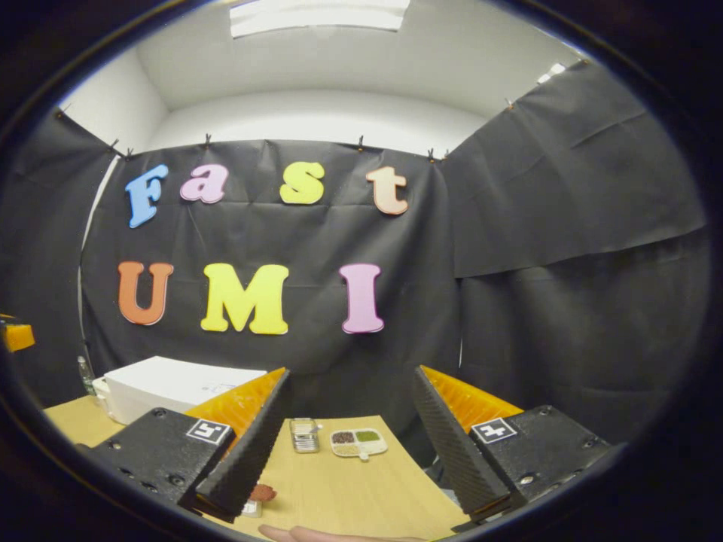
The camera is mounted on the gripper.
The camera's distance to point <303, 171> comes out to 99.7 centimetres.
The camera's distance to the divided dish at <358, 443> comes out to 55.9 centimetres.
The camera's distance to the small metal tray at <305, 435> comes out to 54.2 centimetres.
